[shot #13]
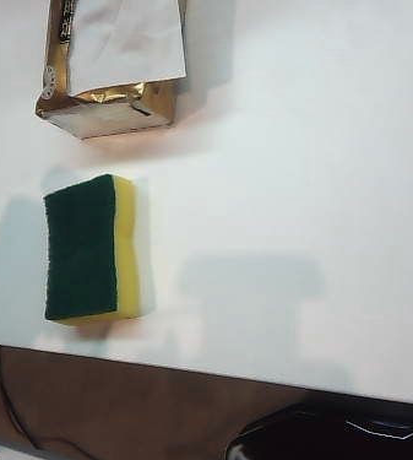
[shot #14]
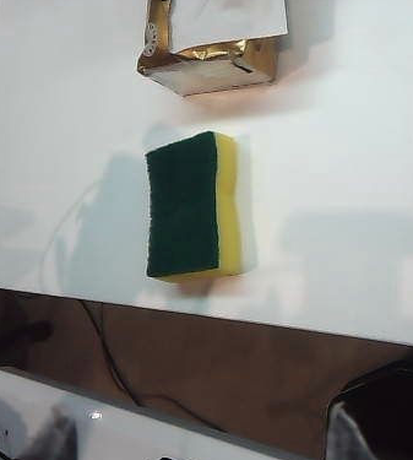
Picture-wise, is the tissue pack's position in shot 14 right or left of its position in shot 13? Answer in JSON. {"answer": "right"}
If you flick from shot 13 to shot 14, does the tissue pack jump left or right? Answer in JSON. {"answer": "right"}
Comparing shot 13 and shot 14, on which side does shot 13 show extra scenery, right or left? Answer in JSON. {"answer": "right"}
